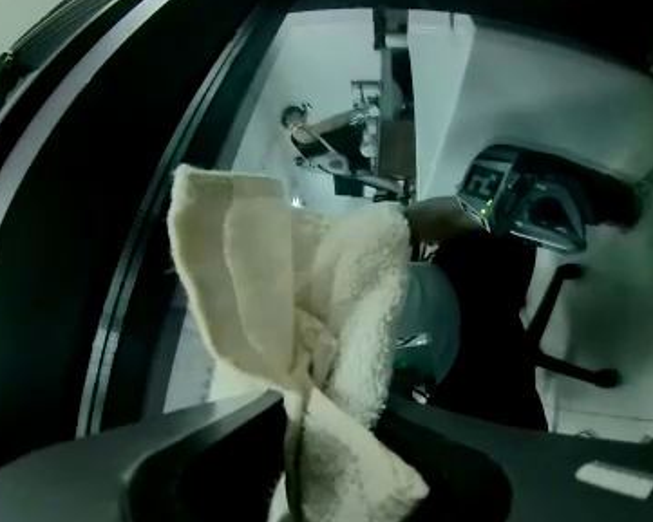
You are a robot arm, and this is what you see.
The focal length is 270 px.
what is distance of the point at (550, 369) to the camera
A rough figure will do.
69 centimetres.
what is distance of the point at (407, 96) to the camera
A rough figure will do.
144 centimetres.
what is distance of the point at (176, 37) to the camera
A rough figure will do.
17 centimetres.
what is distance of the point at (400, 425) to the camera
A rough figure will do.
7 centimetres.
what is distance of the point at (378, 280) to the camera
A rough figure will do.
9 centimetres.
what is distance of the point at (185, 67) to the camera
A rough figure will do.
19 centimetres.
